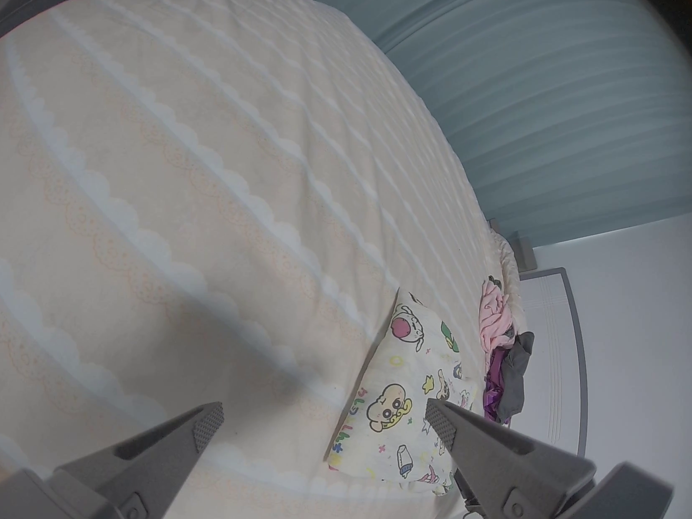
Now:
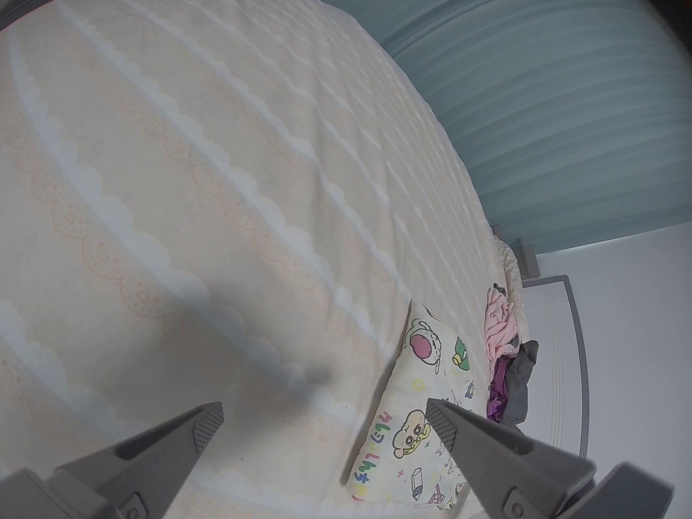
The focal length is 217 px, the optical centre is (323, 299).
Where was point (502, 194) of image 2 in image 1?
[498, 188]
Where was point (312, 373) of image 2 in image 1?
[302, 356]
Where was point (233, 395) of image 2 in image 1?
[228, 373]
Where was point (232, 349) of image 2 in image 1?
[227, 332]
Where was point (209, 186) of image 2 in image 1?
[205, 188]
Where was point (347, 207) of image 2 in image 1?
[334, 203]
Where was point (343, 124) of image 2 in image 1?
[331, 123]
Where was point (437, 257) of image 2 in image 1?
[427, 249]
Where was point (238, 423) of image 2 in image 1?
[233, 399]
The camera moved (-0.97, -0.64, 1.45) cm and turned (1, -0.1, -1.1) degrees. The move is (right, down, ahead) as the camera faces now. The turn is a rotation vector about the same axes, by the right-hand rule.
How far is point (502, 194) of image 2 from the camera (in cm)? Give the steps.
Same point in image 1: (498, 188)
Lens distortion: too large to triangulate
Depth ~ 107.1 cm
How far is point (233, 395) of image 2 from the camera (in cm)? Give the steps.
Same point in image 1: (228, 373)
Lens distortion: too large to triangulate
Depth ~ 11.1 cm
